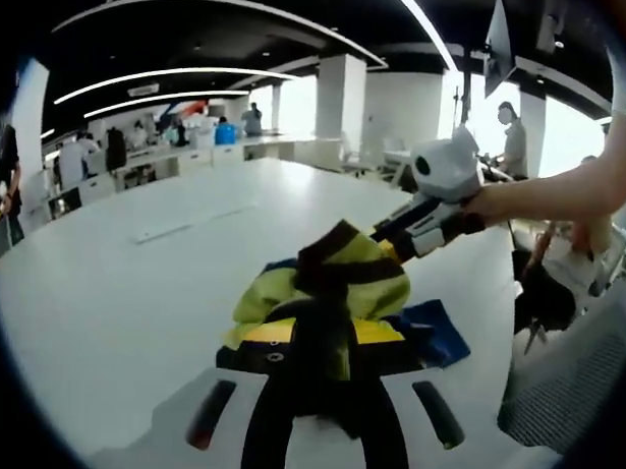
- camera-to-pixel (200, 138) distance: 76 inches
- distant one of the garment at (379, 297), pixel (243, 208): pixel (243, 208)
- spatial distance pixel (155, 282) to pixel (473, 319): 17 inches
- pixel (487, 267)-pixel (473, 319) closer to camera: pixel (473, 319)
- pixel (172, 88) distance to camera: 149 inches
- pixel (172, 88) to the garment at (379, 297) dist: 257 inches
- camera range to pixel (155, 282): 10 inches
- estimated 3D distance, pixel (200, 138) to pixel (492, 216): 97 inches
